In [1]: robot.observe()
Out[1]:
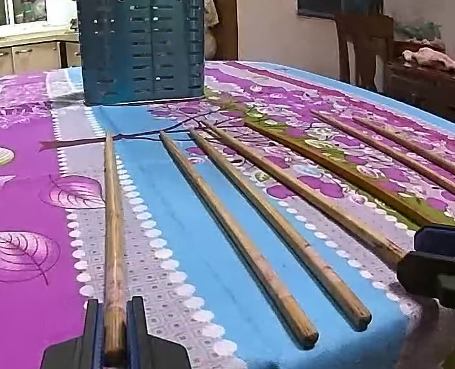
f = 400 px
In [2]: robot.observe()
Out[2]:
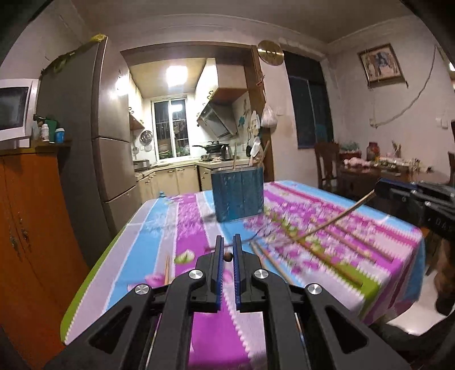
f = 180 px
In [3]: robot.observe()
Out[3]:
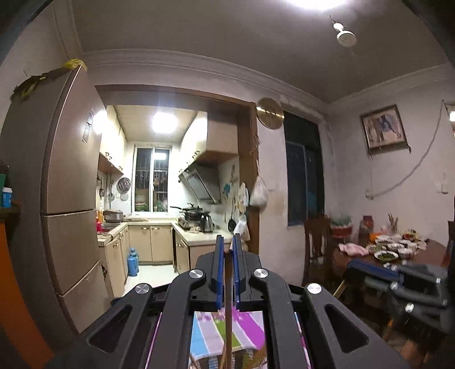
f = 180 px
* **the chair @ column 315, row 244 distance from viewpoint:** 179.0 cm
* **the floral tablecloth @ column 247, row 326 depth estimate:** 47.9 cm
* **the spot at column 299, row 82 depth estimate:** 165.3 cm
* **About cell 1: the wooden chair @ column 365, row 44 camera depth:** 203.7 cm
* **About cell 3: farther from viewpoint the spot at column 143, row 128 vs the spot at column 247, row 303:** The spot at column 143, row 128
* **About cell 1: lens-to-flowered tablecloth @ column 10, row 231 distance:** 17.4 cm
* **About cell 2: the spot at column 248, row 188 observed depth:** 47.6 cm
